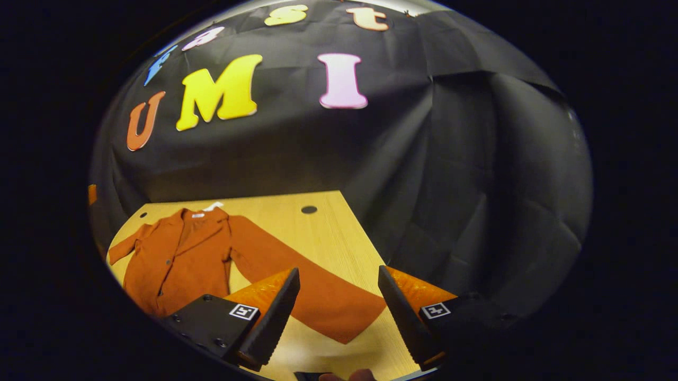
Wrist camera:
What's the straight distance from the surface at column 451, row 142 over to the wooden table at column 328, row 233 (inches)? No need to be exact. 22 inches
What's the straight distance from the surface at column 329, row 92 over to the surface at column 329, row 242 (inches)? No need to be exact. 21 inches
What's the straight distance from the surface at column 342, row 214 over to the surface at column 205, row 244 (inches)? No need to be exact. 17 inches
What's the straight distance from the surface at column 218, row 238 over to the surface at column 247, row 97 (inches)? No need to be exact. 20 inches
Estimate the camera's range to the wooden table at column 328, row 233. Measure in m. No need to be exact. 0.45 metres
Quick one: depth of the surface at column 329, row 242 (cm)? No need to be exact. 41 centimetres
